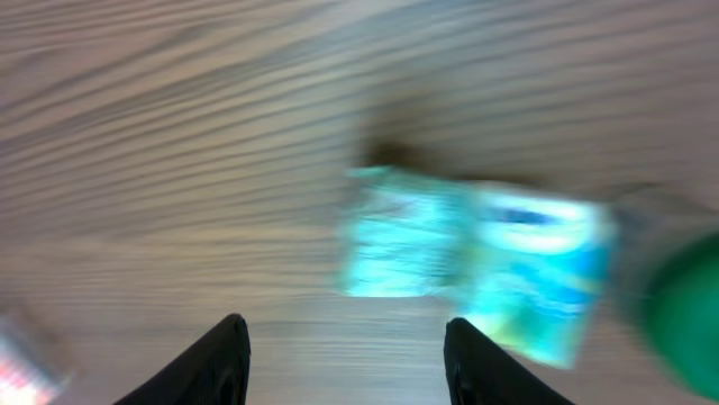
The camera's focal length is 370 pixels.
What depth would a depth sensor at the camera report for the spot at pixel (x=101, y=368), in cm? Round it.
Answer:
28
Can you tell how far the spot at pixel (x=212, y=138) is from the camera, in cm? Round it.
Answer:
22
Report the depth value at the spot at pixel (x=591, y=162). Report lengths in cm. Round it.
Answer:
20
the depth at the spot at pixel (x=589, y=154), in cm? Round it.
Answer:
20
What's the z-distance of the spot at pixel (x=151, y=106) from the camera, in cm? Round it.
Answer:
21
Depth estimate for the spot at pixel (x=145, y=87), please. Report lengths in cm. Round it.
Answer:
21
